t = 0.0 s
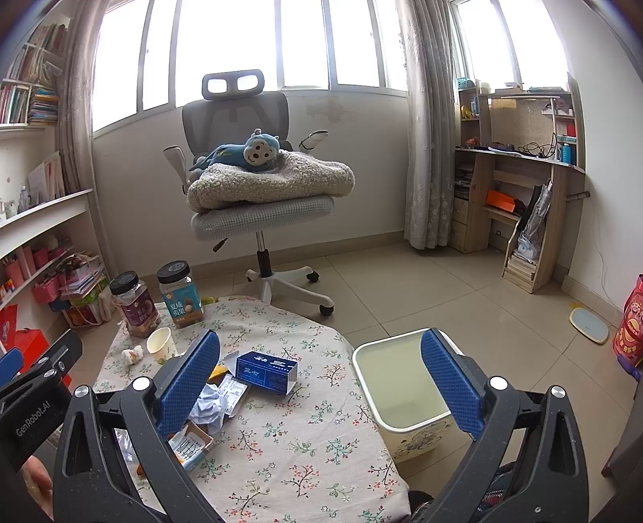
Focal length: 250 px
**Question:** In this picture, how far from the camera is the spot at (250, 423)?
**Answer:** ~34 centimeters.

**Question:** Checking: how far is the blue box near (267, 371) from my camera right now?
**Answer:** ~39 centimeters.

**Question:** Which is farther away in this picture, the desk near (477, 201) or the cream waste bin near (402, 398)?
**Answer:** The desk.

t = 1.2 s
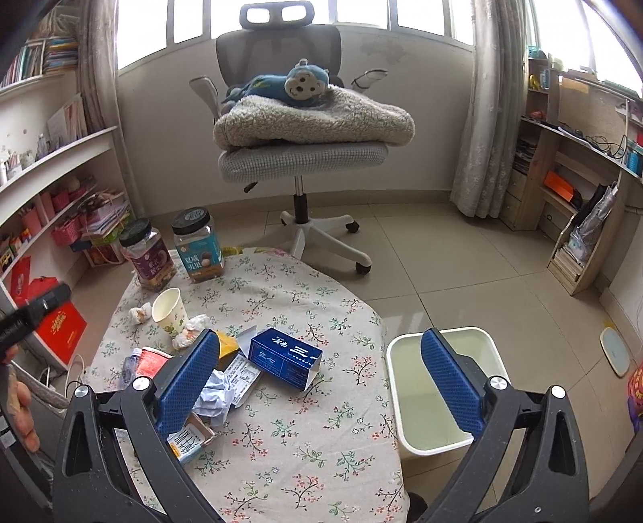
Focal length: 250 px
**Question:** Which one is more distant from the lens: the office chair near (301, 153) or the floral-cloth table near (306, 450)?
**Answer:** The office chair.

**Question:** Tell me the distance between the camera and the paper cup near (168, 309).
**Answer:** ~40 centimeters.

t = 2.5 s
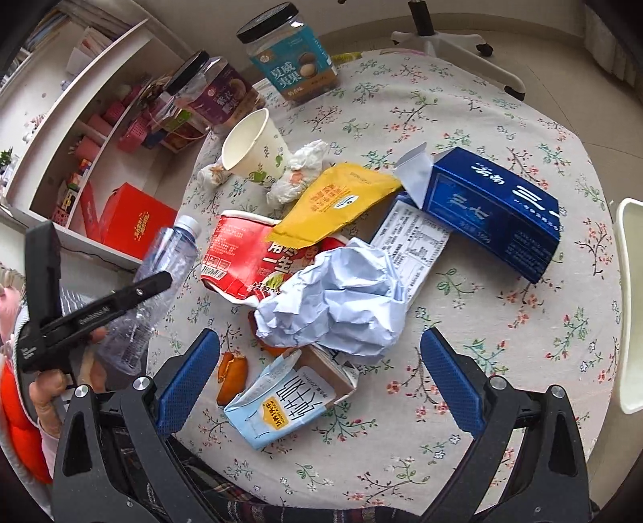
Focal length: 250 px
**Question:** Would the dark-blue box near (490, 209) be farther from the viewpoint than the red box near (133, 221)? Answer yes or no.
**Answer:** No.

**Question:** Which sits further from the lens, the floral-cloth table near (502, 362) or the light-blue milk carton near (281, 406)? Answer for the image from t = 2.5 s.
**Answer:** The light-blue milk carton.

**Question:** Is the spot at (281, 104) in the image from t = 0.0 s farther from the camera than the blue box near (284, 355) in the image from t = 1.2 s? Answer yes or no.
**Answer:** Yes.

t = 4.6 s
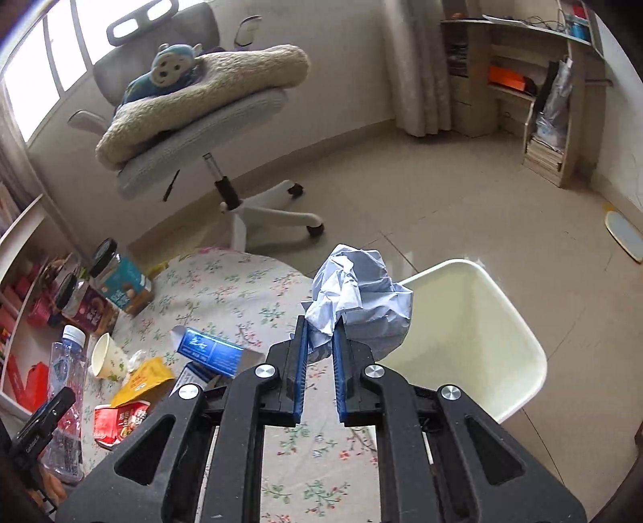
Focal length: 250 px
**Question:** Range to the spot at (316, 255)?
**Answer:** ~78 centimeters.

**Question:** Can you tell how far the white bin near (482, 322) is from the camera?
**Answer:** ~31 centimeters.

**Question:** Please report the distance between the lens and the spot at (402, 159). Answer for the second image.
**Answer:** ~130 centimeters.

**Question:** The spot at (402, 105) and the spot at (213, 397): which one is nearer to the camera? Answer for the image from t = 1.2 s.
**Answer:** The spot at (213, 397).

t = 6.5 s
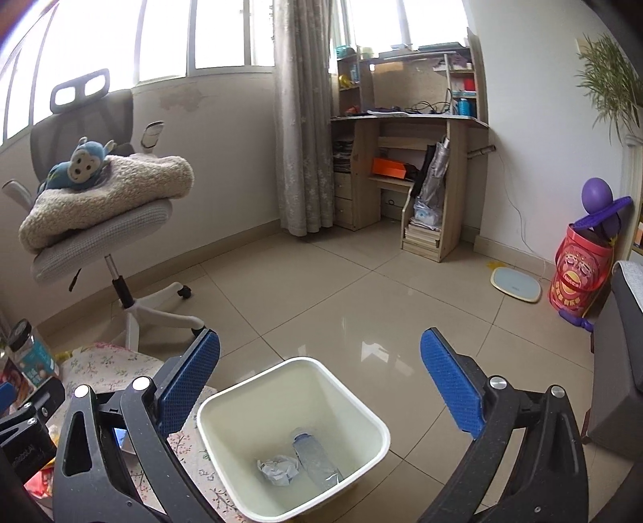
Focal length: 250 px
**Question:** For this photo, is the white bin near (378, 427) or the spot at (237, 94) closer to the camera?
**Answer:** The white bin near (378, 427).

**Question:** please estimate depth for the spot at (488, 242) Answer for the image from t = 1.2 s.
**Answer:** ~111 centimeters.

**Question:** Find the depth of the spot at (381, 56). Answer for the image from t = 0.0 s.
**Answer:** ~121 centimeters.

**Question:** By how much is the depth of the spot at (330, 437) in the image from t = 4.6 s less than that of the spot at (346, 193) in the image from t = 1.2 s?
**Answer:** 119 centimeters.

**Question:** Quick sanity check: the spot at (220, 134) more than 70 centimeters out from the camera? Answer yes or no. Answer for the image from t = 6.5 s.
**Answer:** Yes.

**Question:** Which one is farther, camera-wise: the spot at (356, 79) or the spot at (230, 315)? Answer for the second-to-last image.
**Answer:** The spot at (356, 79).

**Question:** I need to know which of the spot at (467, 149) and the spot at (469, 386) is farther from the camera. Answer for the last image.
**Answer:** The spot at (467, 149).

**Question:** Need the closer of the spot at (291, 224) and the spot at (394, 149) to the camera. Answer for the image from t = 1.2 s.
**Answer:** The spot at (291, 224).

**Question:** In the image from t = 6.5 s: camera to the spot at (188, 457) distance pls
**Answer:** ~22 centimeters.

